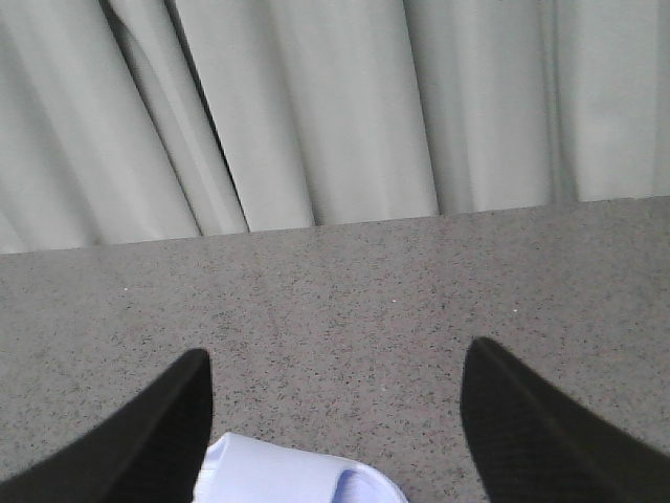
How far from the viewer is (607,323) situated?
446 mm

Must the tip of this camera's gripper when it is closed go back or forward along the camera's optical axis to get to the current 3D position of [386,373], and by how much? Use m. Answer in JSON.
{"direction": "forward", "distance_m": 0.326}

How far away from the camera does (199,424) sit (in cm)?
10.1

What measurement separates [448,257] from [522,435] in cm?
50.6

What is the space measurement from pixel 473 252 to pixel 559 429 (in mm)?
517

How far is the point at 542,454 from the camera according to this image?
0.252ft

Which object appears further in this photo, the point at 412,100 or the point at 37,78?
the point at 37,78

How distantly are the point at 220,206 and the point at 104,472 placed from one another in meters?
0.66

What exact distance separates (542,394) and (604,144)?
0.60m

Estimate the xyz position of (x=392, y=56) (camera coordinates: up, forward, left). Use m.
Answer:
(0.208, 0.580, -0.060)

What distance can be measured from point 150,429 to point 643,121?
0.64 meters

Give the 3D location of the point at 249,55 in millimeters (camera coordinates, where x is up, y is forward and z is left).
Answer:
(217, 604, 105)

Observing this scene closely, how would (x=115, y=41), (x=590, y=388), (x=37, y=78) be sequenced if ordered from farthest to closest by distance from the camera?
(x=37, y=78), (x=115, y=41), (x=590, y=388)

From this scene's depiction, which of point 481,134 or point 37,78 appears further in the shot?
point 37,78

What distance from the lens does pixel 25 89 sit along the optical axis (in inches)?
27.28

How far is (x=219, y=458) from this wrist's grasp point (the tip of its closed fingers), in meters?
0.25

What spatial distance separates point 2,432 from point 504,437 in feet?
1.70

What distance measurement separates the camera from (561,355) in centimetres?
42.4

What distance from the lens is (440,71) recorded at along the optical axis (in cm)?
59.6

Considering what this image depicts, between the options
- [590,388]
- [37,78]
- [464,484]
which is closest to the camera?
[464,484]

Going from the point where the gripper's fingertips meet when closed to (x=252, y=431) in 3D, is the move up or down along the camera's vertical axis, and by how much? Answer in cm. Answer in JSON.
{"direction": "down", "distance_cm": 12.2}

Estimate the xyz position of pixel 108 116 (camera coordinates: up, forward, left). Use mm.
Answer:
(160, 668, 298)

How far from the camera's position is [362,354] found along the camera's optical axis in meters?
0.47

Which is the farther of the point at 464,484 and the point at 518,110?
the point at 518,110

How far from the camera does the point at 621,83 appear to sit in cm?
56.2

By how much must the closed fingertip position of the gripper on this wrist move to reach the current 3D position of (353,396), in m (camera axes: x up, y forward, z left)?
(-0.098, 0.310, -0.011)

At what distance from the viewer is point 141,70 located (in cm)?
64.8
